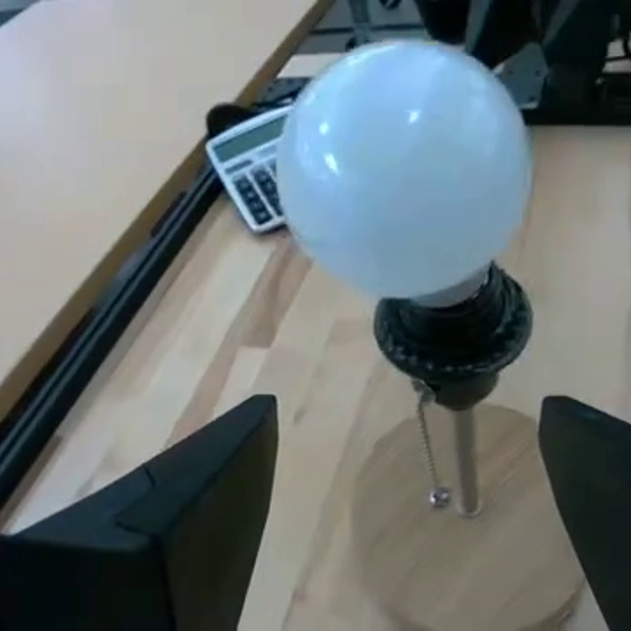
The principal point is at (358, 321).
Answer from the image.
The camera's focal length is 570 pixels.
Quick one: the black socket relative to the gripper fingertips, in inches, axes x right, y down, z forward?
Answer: (0.8, -0.6, 3.0)
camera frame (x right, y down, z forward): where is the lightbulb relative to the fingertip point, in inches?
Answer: (0.0, -2.0, 0.4)
